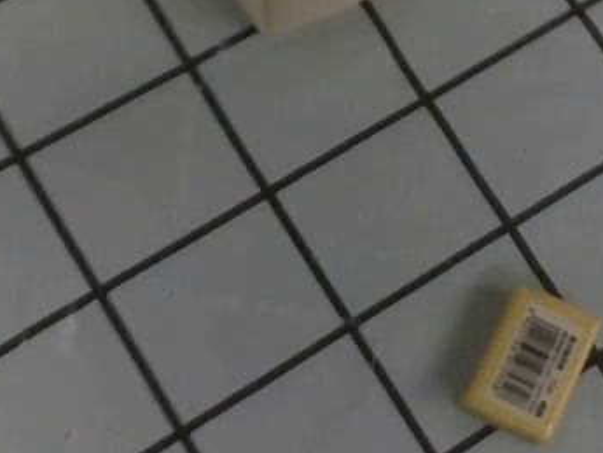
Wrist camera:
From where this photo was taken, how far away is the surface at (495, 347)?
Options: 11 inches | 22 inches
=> 11 inches
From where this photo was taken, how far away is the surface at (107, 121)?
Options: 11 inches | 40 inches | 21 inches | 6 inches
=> 11 inches
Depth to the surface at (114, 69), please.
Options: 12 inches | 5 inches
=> 12 inches
